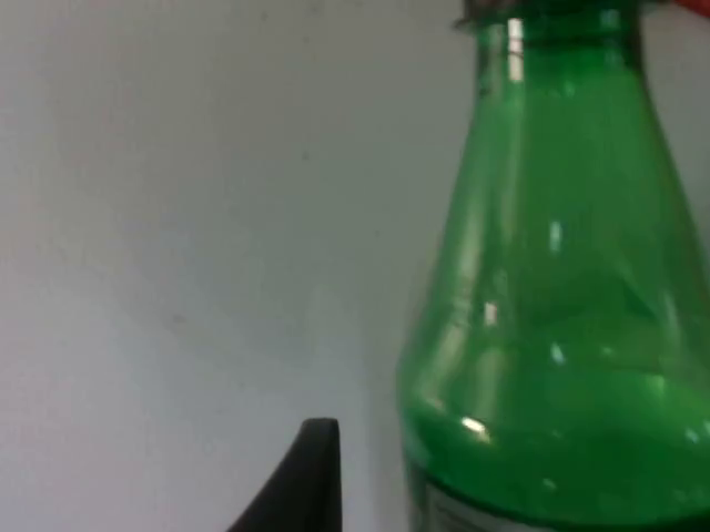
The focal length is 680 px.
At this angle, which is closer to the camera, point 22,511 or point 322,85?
point 322,85

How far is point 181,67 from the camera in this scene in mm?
139

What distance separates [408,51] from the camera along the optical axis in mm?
137

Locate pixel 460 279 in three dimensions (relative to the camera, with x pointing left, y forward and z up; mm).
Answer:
(-22, 147, 0)

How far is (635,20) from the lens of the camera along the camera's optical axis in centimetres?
13.4

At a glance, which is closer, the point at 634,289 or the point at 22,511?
the point at 634,289

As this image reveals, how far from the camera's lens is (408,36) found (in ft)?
0.447

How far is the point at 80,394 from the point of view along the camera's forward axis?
0.509 feet

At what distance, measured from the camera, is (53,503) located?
16.2cm

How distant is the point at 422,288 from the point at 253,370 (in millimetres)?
42

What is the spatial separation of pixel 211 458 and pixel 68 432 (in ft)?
0.109

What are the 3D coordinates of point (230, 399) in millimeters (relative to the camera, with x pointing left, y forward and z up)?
(29, 155, -27)

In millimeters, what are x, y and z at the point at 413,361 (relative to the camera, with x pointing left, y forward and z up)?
(-12, 151, -19)

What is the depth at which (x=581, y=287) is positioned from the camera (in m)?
0.142

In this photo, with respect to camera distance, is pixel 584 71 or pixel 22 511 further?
pixel 22 511

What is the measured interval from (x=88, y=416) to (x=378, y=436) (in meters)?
0.066

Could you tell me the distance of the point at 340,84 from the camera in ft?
0.455

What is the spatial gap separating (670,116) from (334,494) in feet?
0.330

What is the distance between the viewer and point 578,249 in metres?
0.141

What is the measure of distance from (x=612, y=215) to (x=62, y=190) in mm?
115
